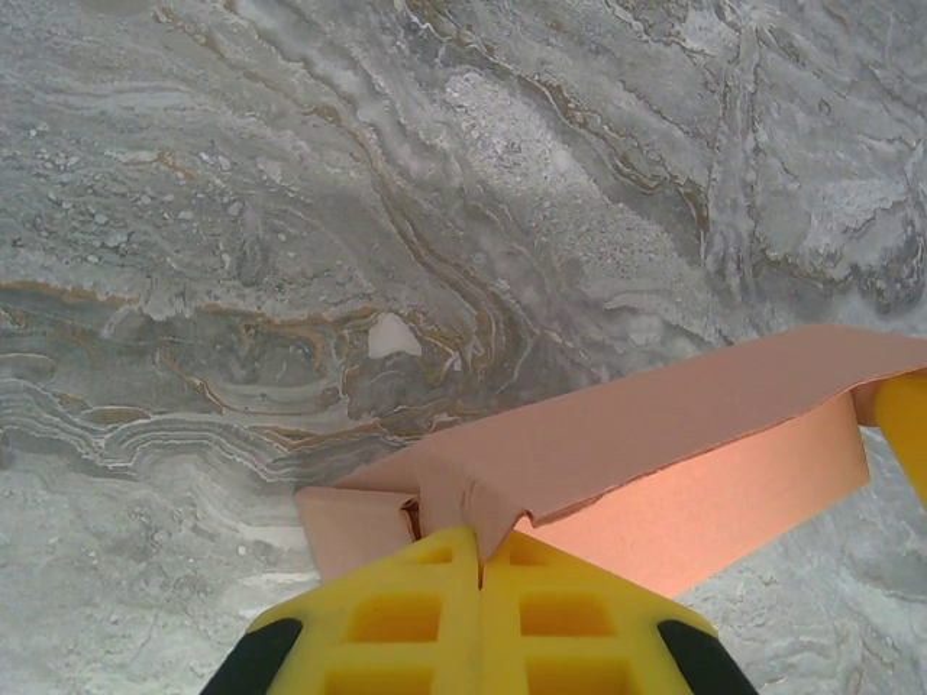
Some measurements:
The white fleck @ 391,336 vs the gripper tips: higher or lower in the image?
higher
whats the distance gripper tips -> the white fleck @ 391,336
approx. 0.136m
